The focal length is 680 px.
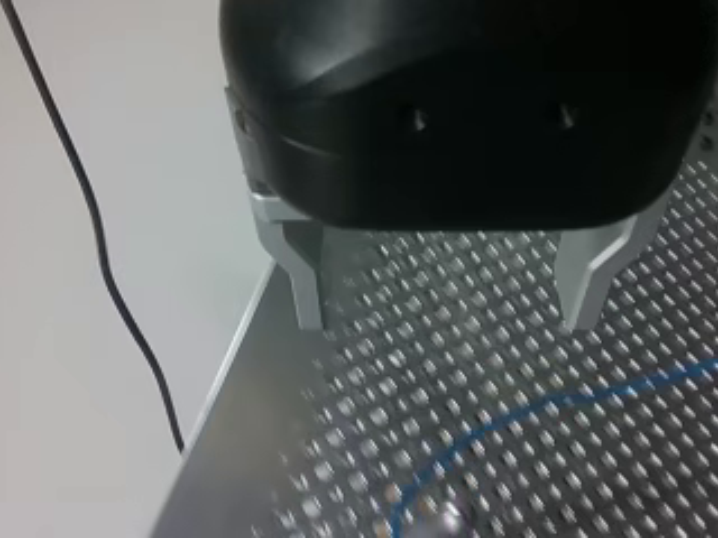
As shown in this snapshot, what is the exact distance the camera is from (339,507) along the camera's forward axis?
0.363m

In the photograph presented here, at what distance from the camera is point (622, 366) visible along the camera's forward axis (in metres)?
0.434

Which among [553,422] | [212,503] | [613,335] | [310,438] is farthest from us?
[613,335]

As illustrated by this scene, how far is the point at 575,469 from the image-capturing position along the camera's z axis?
39.4 centimetres

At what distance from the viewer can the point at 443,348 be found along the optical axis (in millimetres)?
420

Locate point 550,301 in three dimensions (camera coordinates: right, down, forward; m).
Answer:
(0.129, 0.022, 0.451)

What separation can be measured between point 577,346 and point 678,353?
0.236 ft

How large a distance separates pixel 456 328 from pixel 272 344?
0.380 feet

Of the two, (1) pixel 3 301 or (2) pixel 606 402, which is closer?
(1) pixel 3 301

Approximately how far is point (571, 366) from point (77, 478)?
0.957 feet

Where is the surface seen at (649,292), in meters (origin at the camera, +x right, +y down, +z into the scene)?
(0.204, 0.016, 0.470)

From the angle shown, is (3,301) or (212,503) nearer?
(212,503)

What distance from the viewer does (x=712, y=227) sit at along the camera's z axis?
512 millimetres

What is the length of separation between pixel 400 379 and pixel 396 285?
0.065m

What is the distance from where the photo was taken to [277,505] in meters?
0.358

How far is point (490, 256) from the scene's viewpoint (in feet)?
1.516

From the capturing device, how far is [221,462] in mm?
364

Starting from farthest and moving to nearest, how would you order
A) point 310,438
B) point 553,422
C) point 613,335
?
point 613,335 > point 553,422 > point 310,438

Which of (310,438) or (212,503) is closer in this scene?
(212,503)

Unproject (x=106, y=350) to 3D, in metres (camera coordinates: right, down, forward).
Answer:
(-0.140, 0.046, 0.387)

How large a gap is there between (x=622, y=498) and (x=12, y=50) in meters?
0.494

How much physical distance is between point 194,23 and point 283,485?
362mm

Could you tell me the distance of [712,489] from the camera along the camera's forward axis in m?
0.403
